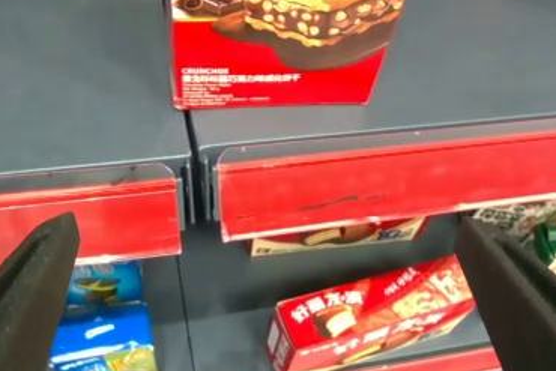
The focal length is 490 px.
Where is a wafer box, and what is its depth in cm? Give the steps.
Pixel: (278, 36)
Endpoints: (172, 42), (388, 42)
Apparent span = 388 − 172 = 216 px
Actual span ≈ 9.8 cm
Depth = focal length × actual span / apparent span = 490 × 9.8 / 216 = 22.2 cm
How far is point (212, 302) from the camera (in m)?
0.670
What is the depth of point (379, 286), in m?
0.570
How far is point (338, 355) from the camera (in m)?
0.584
